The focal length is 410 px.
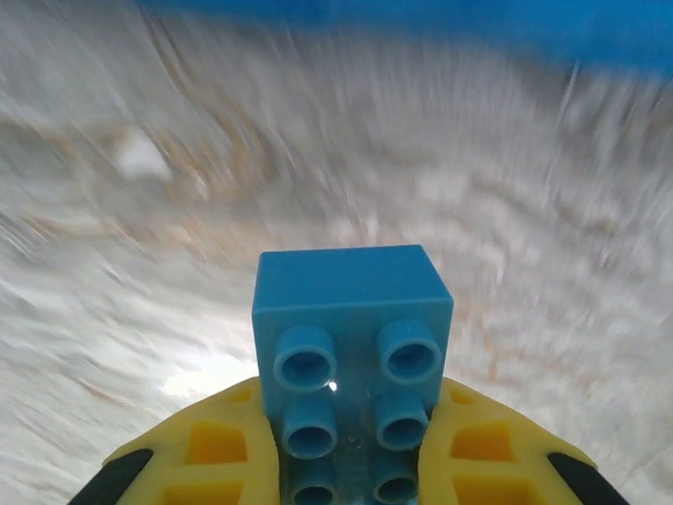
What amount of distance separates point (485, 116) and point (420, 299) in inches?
5.64

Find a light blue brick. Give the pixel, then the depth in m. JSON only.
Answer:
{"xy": [352, 337], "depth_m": 0.069}

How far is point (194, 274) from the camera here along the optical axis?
0.187m

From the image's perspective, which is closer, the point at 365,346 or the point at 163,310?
the point at 365,346

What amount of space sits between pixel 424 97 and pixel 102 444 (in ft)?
0.728

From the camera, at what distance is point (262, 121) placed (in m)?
0.178

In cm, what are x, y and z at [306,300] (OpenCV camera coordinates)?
(-0.6, 0.8, 6.8)

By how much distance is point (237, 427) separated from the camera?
0.228ft

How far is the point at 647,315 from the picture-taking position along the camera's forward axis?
0.675 feet

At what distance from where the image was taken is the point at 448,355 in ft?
0.663

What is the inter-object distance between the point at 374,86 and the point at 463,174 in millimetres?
55

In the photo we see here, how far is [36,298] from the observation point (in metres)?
0.184

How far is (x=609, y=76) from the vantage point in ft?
0.604

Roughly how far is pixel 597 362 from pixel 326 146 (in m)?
0.173

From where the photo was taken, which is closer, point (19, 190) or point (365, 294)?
point (365, 294)

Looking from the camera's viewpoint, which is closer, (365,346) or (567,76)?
(365,346)

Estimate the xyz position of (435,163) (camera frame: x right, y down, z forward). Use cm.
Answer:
(4.2, -4.0, 18.6)

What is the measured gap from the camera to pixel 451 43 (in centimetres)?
17.7
